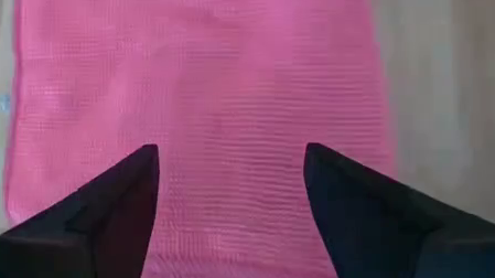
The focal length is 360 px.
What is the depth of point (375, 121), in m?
0.130
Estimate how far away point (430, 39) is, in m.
0.129
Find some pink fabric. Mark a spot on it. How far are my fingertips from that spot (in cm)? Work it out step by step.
Where the fingertips would meet: pixel (237, 159), depth: about 10.9 cm
Pink fabric: pixel (195, 45), depth: about 15.4 cm
Forward = object depth - fingertip depth = 15.4 - 10.9 = 4.5 cm
Right of the fingertips: about -1.4 cm
Down from the fingertips: about -4.1 cm
Total distance = sqrt(forward^2 + right^2 + down^2) = sqrt(4.5^2 + (-1.4)^2 + (-4.1)^2) = 6.2 cm
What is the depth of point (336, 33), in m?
0.138
